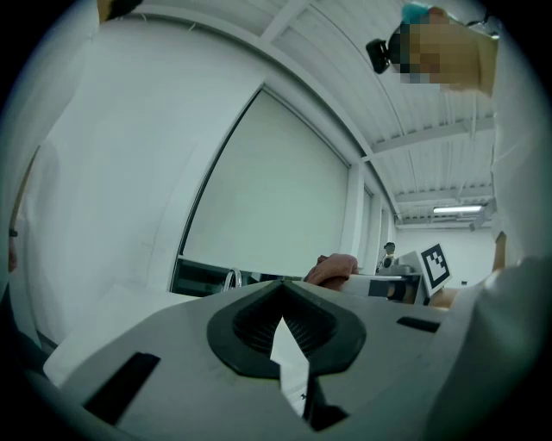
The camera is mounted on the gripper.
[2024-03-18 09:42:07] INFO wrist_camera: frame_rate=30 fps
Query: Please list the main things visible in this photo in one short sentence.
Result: The photo shows a gripper, a person wearing a head-mounted device, a black-and-white square marker, a reddish-brown object, a large window covered by a blind, white walls and a ceiling light.
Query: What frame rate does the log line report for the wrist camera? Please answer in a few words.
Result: 30 fps
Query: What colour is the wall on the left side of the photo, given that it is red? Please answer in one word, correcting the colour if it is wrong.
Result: White
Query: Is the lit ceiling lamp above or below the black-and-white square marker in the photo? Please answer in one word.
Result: Above
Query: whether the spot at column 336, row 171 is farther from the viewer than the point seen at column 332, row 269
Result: Yes
